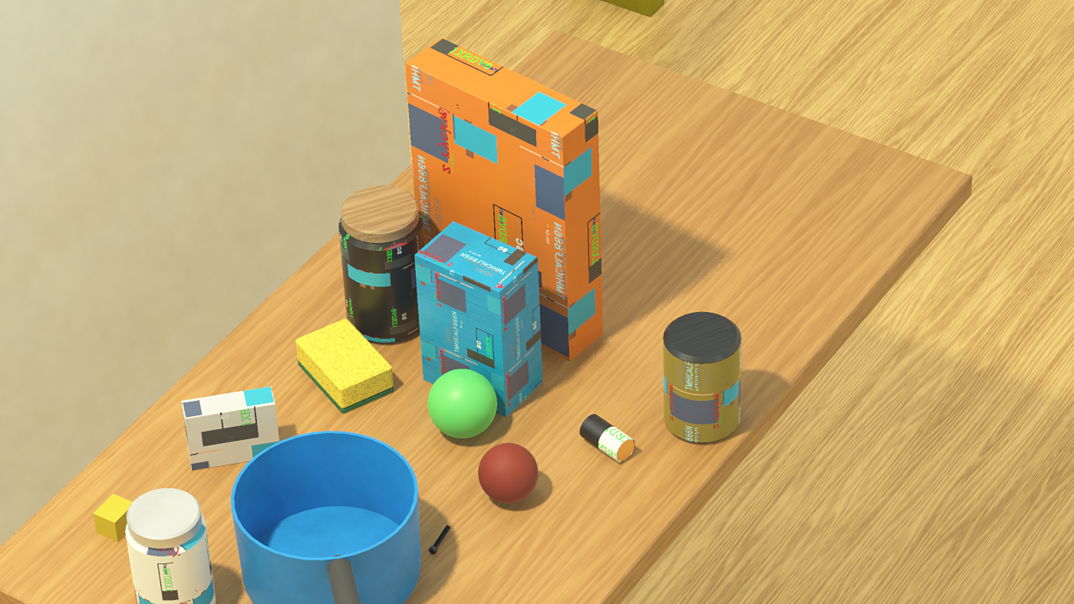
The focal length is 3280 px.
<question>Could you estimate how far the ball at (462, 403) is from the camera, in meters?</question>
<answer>Close to 3.1 m.</answer>
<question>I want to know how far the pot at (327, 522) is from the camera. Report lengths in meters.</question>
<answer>Close to 3.1 m.</answer>
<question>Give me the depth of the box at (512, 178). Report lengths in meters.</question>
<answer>The camera is 3.1 m from the box at (512, 178).</answer>
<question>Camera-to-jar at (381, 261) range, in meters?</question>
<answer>Close to 3.2 m.</answer>
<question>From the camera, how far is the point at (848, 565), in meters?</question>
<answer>Looks like 4.3 m.</answer>
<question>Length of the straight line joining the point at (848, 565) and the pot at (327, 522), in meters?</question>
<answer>~1.4 m</answer>
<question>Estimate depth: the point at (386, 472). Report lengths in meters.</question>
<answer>I'd estimate 3.0 m.</answer>
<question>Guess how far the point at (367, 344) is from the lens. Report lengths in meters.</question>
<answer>Around 3.2 m.</answer>
